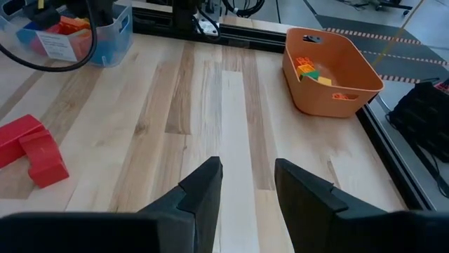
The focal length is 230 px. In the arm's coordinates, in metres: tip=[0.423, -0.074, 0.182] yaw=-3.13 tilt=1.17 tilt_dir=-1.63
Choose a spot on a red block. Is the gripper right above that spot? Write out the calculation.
Red block: pixel (25, 126)
Going straight down, the gripper lands: below the picture
Gap right in the picture ~ -0.238 m
Gap up in the picture ~ 0.137 m
Picture right, in the arm's axes = (cos(yaw), sin(yaw)) = (cos(-3.13), sin(-3.13)) = (-1.000, -0.012)
Picture up, in the arm's axes = (-sin(yaw), cos(yaw)) = (0.012, -1.000)
Move = gap right * picture right + gap up * picture up = -0.238 * (-1.000, -0.012) + 0.137 * (0.012, -1.000) = (0.240, -0.134) m
Target = tip + move = (0.423, -0.074) + (0.240, -0.134) = (0.663, -0.208) m
Length of the move = sqrt(0.240**2 + (-0.134)**2) = 0.275 m
Lined up (within 0.02 m)? 0.275 >= 0.02, so no
